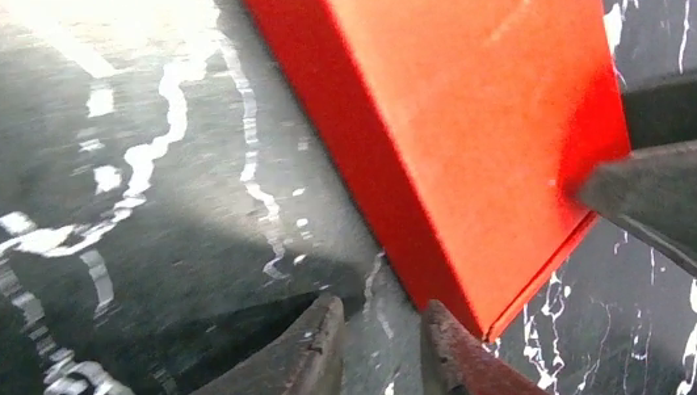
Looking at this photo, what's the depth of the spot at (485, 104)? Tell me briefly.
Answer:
The spot at (485, 104) is at a depth of 13.3 centimeters.
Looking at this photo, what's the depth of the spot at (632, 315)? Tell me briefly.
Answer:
The spot at (632, 315) is at a depth of 24.9 centimeters.
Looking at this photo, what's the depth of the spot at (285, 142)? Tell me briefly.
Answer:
The spot at (285, 142) is at a depth of 13.5 centimeters.
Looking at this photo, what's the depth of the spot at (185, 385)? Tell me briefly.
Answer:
The spot at (185, 385) is at a depth of 13.0 centimeters.
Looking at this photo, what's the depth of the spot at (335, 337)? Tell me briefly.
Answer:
The spot at (335, 337) is at a depth of 13.0 centimeters.
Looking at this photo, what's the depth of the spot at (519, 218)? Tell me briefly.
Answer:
The spot at (519, 218) is at a depth of 14.8 centimeters.
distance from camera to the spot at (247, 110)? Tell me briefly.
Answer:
From the lens, the spot at (247, 110) is about 12.9 centimeters away.
